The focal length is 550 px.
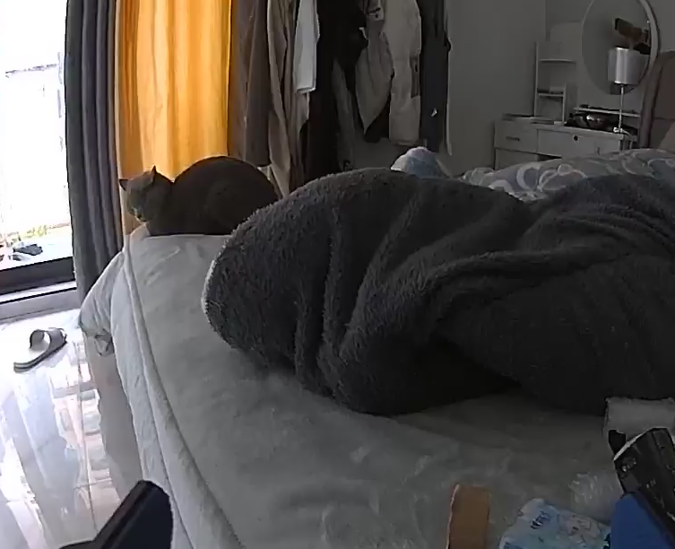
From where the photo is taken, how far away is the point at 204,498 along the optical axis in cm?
38.0

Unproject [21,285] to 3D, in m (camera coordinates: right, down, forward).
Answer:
(-1.366, 0.014, 2.097)

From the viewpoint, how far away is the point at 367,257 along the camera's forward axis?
1.579 feet

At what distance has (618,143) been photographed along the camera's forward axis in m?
2.007

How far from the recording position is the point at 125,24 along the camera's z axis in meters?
1.719

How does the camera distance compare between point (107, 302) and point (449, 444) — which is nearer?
point (449, 444)

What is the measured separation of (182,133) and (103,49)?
44.3 centimetres

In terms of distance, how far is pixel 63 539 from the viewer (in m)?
0.853

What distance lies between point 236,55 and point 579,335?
1798 mm

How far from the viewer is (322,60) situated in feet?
6.014

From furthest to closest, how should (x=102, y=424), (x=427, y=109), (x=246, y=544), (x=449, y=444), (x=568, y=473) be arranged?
(x=427, y=109), (x=102, y=424), (x=449, y=444), (x=568, y=473), (x=246, y=544)

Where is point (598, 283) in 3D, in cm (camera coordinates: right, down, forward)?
(23.8, 0.4, 46.7)

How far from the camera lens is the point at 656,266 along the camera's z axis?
50.0cm

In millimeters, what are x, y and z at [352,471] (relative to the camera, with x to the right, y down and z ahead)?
(10, 141, 381)

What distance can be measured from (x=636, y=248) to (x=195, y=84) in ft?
5.787

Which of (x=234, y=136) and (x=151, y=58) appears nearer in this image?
(x=151, y=58)

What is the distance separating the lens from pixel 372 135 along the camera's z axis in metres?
2.354

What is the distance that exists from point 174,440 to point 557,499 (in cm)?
32.9

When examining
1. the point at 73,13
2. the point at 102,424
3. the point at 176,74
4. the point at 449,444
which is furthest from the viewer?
the point at 176,74

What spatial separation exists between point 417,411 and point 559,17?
275.5cm

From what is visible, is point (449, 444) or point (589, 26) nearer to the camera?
point (449, 444)

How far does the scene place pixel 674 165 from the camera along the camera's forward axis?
1.510m

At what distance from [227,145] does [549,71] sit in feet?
5.517
